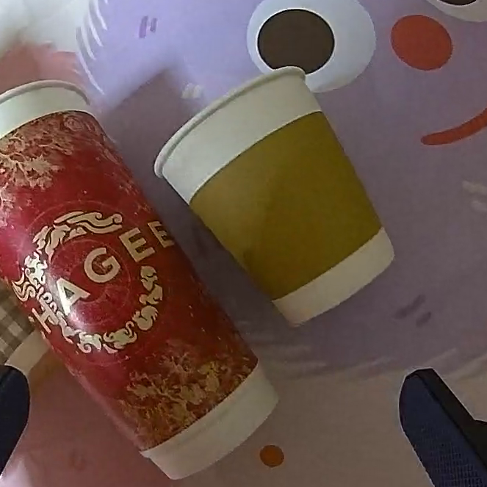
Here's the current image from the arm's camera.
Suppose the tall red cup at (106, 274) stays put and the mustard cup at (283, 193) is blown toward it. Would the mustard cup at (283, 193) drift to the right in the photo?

no

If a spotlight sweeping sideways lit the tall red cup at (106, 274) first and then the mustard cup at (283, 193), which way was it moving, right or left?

right

